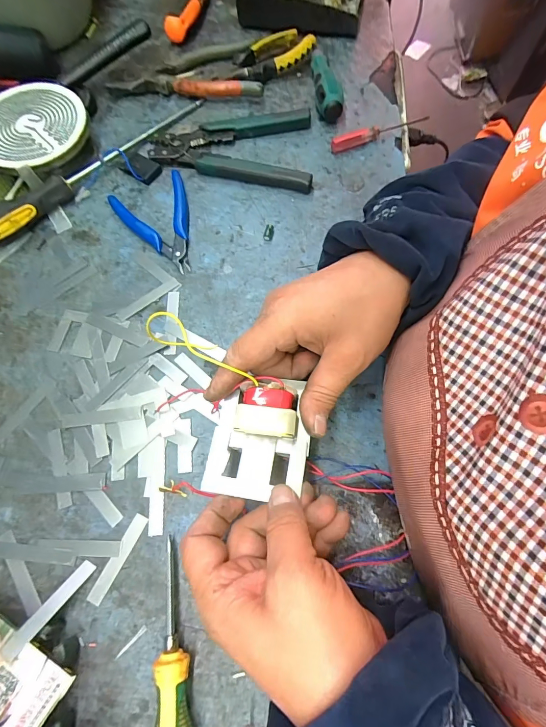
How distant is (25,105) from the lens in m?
0.414

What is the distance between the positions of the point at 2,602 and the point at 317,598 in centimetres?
24.7

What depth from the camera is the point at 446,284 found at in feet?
0.765

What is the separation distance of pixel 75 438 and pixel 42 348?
0.097 metres

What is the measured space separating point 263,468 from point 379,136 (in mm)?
399

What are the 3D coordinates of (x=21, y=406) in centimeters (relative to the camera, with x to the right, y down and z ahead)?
(-22.0, 3.8, 32.2)

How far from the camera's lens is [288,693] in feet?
0.530

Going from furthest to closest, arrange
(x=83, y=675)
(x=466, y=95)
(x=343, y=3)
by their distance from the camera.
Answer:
(x=466, y=95) → (x=343, y=3) → (x=83, y=675)

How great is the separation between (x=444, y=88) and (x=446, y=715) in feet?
7.506

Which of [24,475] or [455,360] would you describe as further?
[24,475]

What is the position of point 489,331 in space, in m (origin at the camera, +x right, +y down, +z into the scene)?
(0.116, -0.017, 0.196)

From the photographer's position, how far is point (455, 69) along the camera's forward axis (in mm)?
1806

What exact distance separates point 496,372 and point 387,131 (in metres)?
0.359

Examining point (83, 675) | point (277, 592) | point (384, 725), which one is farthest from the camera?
point (83, 675)

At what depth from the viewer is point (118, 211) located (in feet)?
1.277

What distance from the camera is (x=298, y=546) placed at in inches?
7.61

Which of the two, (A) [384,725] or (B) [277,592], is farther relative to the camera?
(B) [277,592]

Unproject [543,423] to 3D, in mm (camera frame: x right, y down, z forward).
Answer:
(117, 26, 157)

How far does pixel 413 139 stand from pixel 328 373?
1.397 ft

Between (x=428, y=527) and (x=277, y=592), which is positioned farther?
(x=428, y=527)

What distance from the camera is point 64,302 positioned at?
362mm

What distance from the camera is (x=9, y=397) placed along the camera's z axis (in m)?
0.326

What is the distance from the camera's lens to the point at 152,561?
0.274 metres
